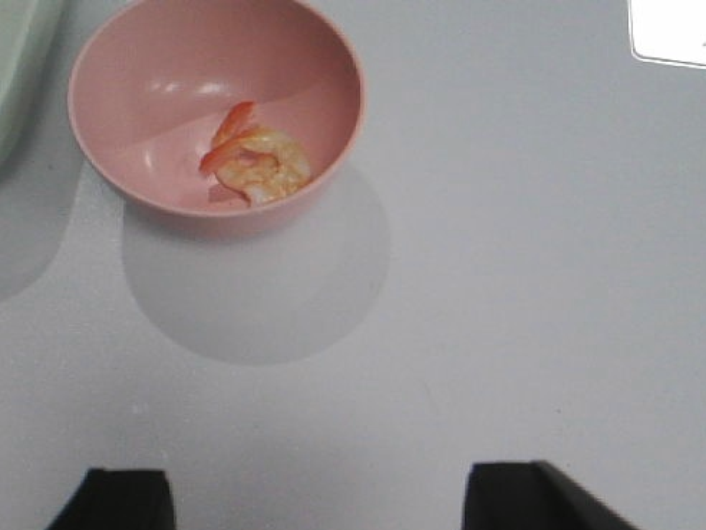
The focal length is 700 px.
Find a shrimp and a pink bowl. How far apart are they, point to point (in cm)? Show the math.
Shrimp: pixel (257, 161), depth ≈ 35.3 cm
Pink bowl: pixel (161, 72), depth ≈ 35.8 cm
Offset across the image ≈ 6.7 cm
Depth offset = 35.8 − 35.3 = 0.5 cm
Distance = √(offset across the image² + depth offset²) = √(6.7² + 0.5²) = 6.7 cm
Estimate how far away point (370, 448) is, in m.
0.321
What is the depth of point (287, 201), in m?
0.299
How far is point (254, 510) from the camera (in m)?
0.308
